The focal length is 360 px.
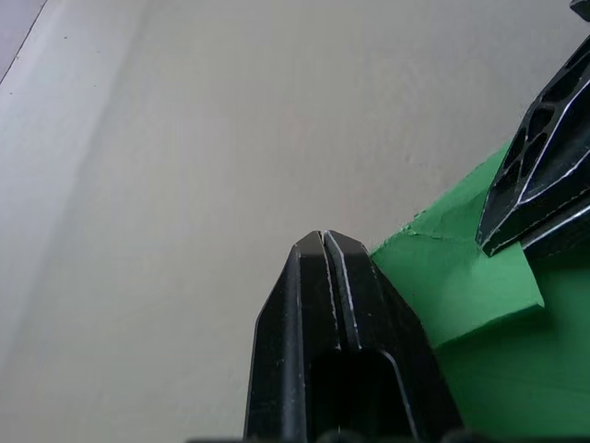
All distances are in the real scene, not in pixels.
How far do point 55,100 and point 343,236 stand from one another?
15.4 centimetres

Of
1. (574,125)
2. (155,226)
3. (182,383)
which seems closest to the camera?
(574,125)

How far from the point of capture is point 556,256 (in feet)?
0.307

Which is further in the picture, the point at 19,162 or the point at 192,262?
the point at 19,162

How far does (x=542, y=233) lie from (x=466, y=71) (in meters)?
0.076

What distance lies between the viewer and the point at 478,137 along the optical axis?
117 millimetres

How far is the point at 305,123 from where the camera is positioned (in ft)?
0.447

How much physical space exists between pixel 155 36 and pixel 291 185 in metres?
0.114

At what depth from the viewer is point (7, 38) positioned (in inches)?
7.44

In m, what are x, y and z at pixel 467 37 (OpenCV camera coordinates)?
(0.067, -0.072, 0.140)

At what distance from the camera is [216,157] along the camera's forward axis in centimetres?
13.6

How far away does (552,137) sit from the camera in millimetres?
80

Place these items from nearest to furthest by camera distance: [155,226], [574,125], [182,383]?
[574,125] < [182,383] < [155,226]

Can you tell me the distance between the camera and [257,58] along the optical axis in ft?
0.514

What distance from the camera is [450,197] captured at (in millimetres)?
105

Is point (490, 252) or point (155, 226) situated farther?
point (155, 226)

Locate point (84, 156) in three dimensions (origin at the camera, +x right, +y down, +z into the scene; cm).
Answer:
(-8.6, -2.6, 14.6)

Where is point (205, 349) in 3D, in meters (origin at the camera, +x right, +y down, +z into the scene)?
(-0.026, 0.037, 0.105)

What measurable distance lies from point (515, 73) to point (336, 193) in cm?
7.9

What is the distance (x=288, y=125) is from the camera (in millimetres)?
137

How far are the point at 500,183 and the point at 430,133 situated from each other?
1.34 inches

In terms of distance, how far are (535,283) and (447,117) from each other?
0.214ft

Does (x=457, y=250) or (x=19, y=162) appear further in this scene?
(x=19, y=162)
